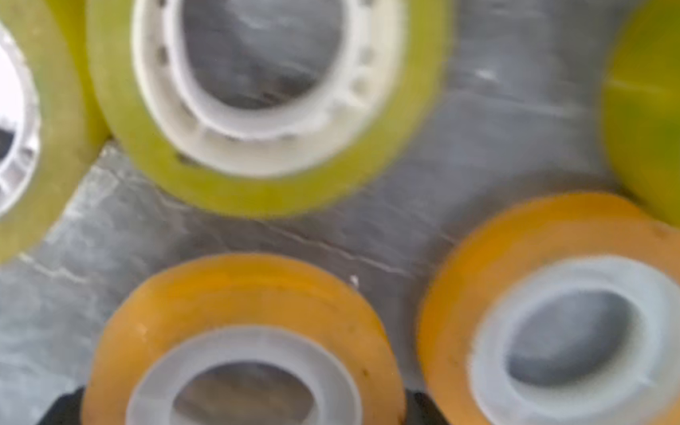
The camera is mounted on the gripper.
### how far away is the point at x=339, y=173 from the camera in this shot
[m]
About 0.080 metres.

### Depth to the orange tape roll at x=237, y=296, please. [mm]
Its depth is about 87 millimetres.

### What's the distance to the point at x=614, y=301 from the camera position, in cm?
Close to 12.1 centimetres.

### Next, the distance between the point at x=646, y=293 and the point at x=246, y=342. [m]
0.075 metres

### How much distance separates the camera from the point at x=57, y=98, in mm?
Roughly 67 millimetres.

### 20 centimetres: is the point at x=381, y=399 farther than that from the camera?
no

